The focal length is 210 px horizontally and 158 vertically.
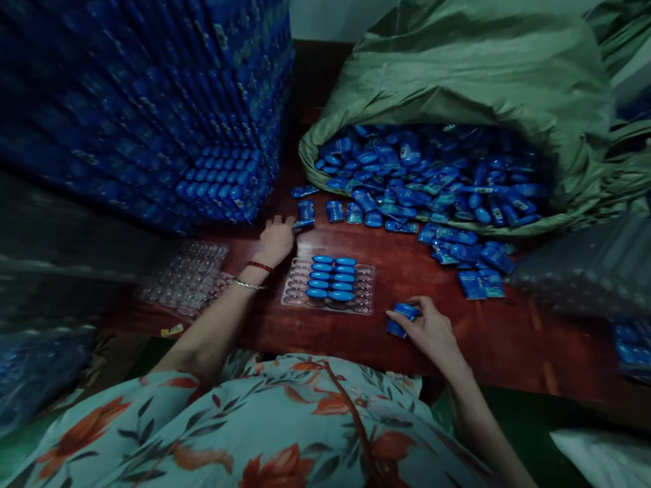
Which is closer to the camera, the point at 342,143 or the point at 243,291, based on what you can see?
the point at 243,291

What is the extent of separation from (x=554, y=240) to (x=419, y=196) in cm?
27.1

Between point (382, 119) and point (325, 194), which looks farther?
point (325, 194)

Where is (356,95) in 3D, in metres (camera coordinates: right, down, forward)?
(0.064, -0.420, 0.455)

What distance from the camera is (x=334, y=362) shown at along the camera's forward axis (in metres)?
0.323

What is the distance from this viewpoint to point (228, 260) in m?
0.453

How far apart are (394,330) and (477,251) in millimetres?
258

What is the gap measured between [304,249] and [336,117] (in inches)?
13.30

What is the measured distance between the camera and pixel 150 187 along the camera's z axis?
0.323 metres

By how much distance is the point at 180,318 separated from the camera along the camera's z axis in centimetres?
37.9

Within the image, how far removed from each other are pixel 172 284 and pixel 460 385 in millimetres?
484

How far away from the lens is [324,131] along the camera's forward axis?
1.348 feet

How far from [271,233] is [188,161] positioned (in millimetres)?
231

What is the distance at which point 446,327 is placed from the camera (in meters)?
0.324

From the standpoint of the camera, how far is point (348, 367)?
30.8 cm

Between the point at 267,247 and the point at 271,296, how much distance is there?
0.434 feet

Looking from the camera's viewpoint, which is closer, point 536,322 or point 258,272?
point 258,272

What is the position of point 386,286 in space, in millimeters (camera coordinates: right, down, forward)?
(119, 113, 433)

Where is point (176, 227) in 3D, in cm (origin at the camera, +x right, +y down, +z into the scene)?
(-29.7, -4.2, 40.6)

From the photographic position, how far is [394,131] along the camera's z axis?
17.34 inches

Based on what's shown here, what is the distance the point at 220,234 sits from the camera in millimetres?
463
